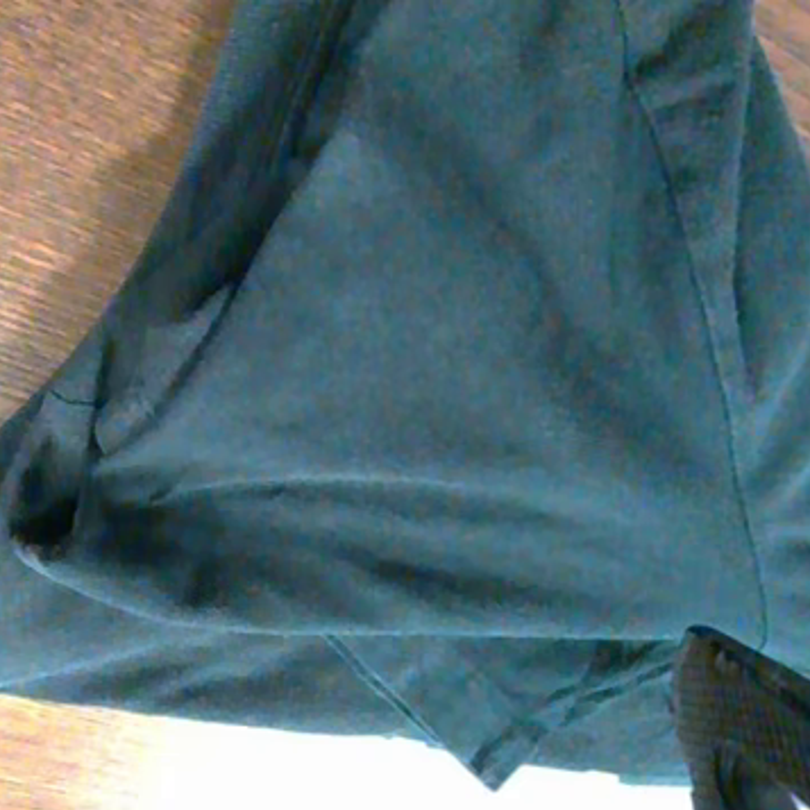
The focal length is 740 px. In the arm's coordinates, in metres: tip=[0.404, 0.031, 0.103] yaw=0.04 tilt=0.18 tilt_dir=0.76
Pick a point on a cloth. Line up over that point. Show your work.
Cloth: pixel (509, 405)
Where the gripper would land: (267, 412)
Offset right in the picture ≈ 0.065 m
Offset up in the picture ≈ -0.002 m
Picture right, in the arm's axes = (cos(yaw), sin(yaw)) = (cos(0.04), sin(0.04)) = (0.999, 0.040)
Picture up, in the arm's axes = (-sin(yaw), cos(yaw)) = (-0.040, 0.999)
Move = offset right × picture right + offset up × picture up = 0.065 × (0.999, 0.040) + (-0.002) × (-0.040, 0.999) = (0.065, 0.001) m
New position = tip + move = (0.404, 0.031) + (0.065, 0.001) = (0.469, 0.032) m
Length of the move = √(0.065² + 0.001²) = 0.065 m
Lined up before the move (within 0.02 m)? 0.065 ≥ 0.02, so no
